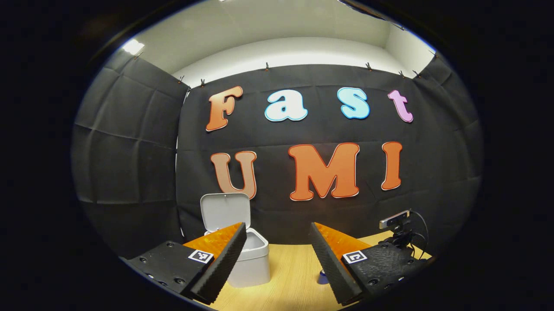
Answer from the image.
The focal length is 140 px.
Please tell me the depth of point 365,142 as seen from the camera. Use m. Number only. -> 0.653
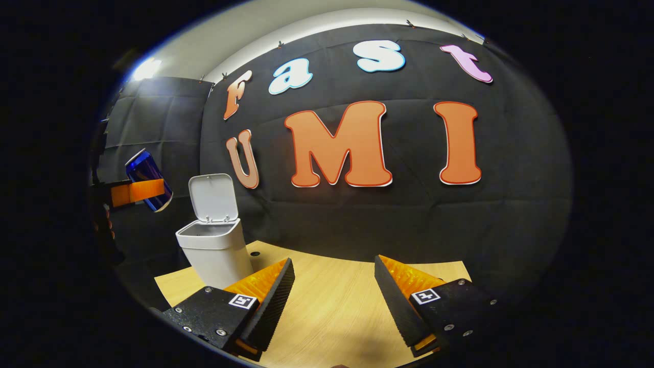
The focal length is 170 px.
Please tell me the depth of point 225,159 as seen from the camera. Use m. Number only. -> 0.770
